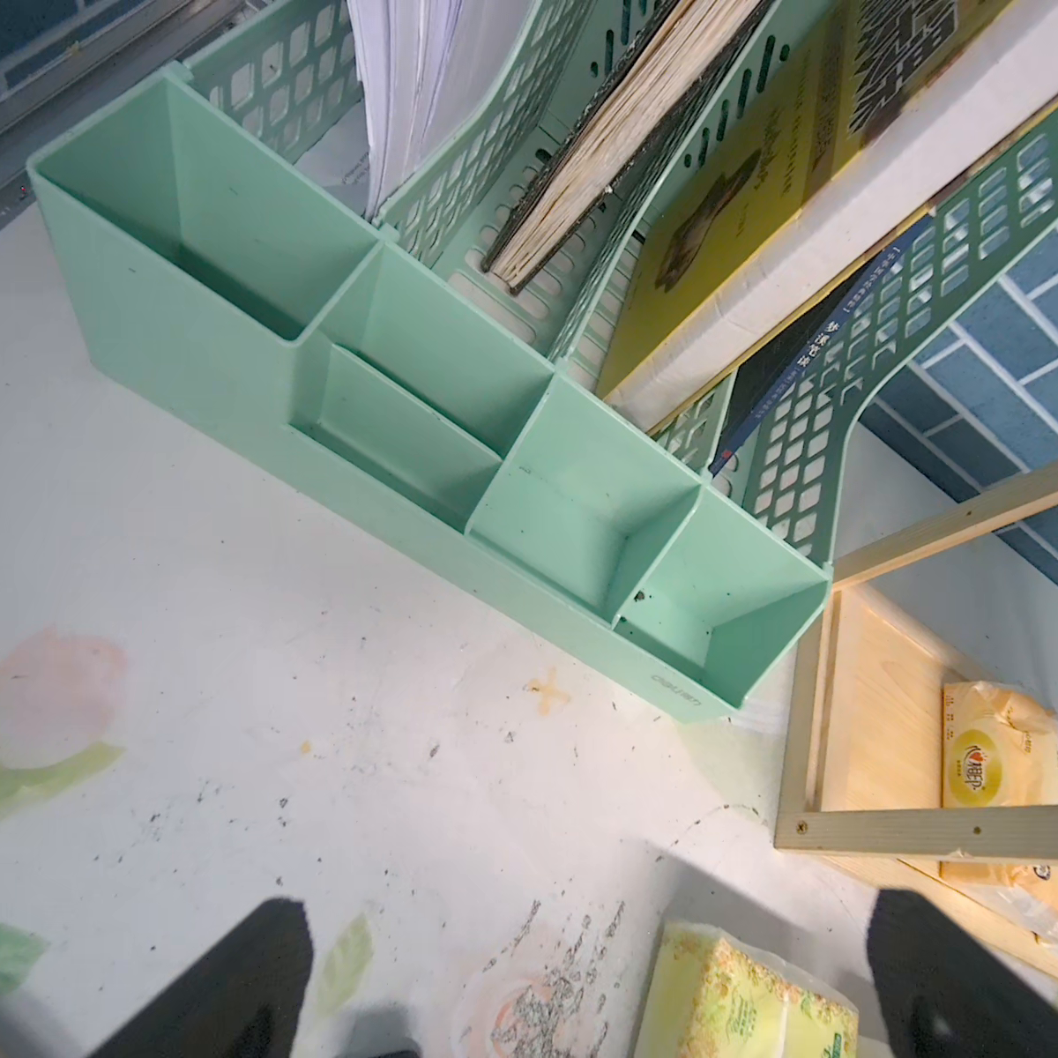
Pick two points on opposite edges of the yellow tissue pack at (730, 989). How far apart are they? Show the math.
Real size ≈ 8.6 cm
Opposite edges: (649, 989), (829, 989)
Size in the image = 829 − 649 = 180 px
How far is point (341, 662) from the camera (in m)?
0.258
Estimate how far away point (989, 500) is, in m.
0.321
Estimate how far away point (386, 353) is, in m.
0.272
